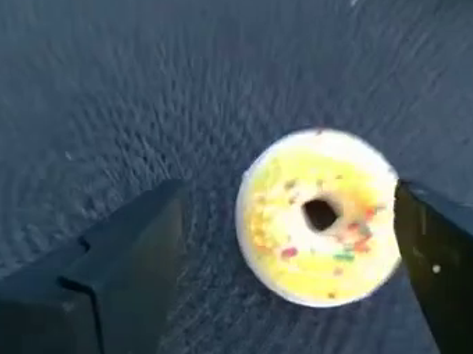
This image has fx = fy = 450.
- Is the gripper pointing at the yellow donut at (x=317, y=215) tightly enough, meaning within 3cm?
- Yes.
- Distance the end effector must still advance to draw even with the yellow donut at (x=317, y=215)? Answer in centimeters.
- 1.0cm.
